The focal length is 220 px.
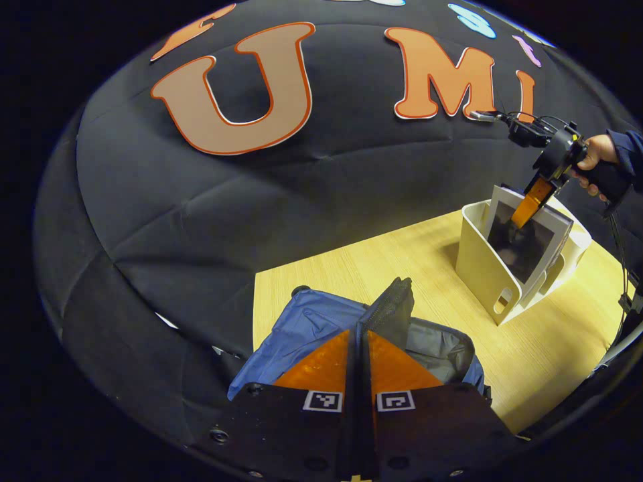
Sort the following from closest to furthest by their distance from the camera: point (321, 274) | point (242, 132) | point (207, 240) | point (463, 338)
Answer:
point (463, 338) → point (242, 132) → point (207, 240) → point (321, 274)

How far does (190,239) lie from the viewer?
49.5 cm

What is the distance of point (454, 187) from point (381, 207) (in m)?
0.285

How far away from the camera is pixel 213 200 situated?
45.9cm

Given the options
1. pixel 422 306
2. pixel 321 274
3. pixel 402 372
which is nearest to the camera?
pixel 402 372

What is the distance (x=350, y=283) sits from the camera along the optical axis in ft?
1.891

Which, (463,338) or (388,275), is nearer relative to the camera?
(463,338)

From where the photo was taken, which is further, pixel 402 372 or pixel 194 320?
pixel 194 320

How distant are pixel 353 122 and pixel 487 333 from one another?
0.601 meters

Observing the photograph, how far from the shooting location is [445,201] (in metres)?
0.648

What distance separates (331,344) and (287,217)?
1.551 feet

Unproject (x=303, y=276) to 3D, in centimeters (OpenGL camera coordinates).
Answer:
(-5.6, -12.4, -64.6)

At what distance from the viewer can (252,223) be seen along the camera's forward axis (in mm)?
545

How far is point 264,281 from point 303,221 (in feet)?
0.874

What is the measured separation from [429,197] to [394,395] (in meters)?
0.682

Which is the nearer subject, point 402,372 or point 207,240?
point 402,372

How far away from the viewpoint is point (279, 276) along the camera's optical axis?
67.3 cm

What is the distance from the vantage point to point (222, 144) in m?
0.372

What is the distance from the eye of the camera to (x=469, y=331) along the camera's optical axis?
1.129 ft

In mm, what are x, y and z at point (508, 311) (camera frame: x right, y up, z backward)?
(365, -162, -281)

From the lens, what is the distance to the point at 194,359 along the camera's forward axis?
523 mm

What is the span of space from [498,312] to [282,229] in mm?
598

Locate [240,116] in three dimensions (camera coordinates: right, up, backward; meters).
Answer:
(-0.166, 0.270, -0.329)
